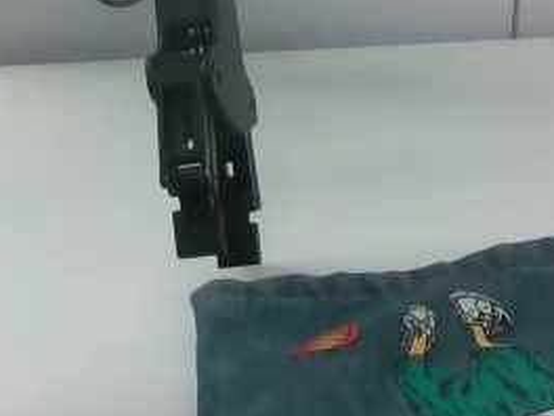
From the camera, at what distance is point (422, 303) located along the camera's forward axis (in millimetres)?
508

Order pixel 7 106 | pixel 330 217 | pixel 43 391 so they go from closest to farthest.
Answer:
pixel 43 391
pixel 330 217
pixel 7 106

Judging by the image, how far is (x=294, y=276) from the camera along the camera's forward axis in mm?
533

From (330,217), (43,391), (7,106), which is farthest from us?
(7,106)

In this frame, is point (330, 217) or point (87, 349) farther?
point (330, 217)

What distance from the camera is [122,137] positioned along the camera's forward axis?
27.27 inches

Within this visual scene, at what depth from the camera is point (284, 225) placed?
584 millimetres

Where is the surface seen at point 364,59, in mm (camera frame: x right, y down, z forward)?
(56, -95, 816)

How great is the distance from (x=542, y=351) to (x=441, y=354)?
0.121 feet

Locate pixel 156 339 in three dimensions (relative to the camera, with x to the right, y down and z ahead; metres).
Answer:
(-0.047, 0.051, 0.491)

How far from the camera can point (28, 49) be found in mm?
815

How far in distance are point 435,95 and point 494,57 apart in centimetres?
8.3

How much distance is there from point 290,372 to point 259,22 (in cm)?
40.9

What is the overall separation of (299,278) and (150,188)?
12.6cm

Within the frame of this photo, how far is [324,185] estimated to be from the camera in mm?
627

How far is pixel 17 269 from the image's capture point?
1.791ft

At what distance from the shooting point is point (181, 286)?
0.531 m

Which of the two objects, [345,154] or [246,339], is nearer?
[246,339]

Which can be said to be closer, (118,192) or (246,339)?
(246,339)

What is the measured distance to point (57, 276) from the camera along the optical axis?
539mm

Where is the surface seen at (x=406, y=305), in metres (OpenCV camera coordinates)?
(0.051, 0.038, 0.507)

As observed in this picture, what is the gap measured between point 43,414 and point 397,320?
14.2 centimetres

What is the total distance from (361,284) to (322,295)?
20 mm
